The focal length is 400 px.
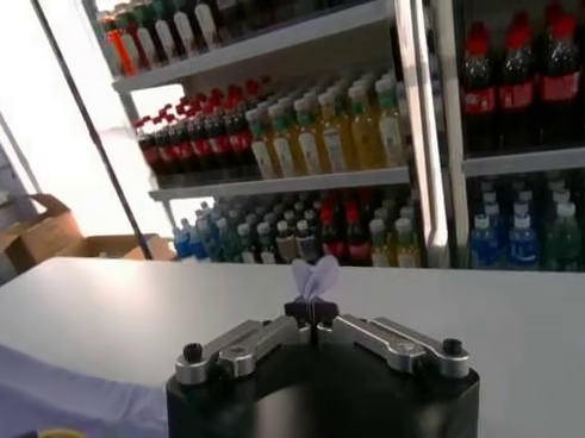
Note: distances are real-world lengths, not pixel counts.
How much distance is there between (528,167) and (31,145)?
287.6cm

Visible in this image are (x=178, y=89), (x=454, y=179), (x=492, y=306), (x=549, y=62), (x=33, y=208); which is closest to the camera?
(x=492, y=306)

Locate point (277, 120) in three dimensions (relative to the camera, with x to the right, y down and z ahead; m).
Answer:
(-0.039, -0.253, 1.026)

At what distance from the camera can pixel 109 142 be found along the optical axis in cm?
229.2

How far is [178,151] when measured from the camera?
1.209 meters

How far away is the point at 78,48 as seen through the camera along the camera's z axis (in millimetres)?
2065

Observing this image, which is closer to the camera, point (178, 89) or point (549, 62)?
point (549, 62)

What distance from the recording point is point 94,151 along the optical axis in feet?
7.831

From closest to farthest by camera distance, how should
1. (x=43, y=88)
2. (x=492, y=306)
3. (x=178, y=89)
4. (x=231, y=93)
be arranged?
(x=492, y=306), (x=231, y=93), (x=178, y=89), (x=43, y=88)

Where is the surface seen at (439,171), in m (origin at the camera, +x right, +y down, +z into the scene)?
(0.295, -0.094, 0.789)

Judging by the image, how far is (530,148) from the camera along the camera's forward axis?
790mm

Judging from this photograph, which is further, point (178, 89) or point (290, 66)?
point (178, 89)

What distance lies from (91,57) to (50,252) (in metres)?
1.230

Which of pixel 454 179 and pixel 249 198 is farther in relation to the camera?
pixel 249 198

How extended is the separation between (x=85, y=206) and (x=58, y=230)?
0.226 m

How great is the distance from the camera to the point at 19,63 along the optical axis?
2301 mm

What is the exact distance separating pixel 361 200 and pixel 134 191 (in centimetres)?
174.2

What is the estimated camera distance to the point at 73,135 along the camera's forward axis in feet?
7.854

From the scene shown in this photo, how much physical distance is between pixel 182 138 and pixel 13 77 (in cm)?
188.2

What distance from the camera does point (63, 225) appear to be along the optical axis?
2.577 m

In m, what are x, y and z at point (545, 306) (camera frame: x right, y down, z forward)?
(0.215, 0.075, 0.329)

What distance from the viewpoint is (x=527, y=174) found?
38.53 inches

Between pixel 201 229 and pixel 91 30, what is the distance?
134.5cm
